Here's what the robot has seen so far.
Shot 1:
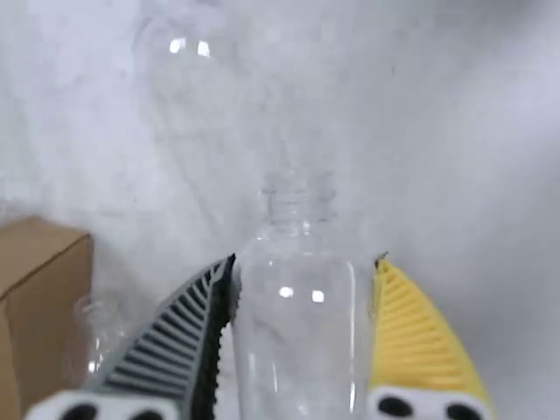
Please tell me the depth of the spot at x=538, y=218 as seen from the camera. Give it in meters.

0.162

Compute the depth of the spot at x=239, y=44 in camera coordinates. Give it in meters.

0.156

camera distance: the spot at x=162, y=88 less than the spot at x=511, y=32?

No.

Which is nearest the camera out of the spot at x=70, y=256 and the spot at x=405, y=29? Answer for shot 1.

spot at x=405, y=29

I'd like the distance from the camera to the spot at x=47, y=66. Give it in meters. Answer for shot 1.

0.170

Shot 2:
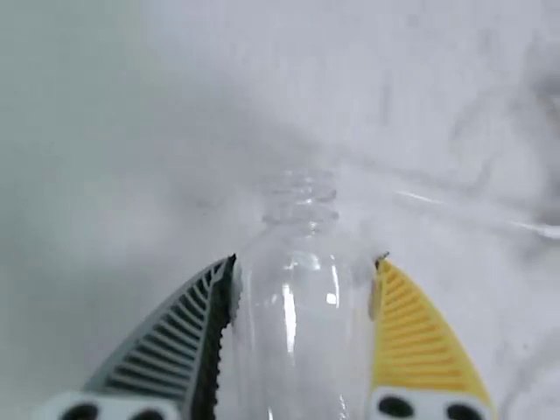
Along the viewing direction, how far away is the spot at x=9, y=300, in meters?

0.179

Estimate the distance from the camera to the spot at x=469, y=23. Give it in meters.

0.139

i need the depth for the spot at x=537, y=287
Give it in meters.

0.155

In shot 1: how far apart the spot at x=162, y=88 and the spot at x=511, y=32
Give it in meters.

0.135

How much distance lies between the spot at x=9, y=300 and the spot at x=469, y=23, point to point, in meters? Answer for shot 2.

0.221

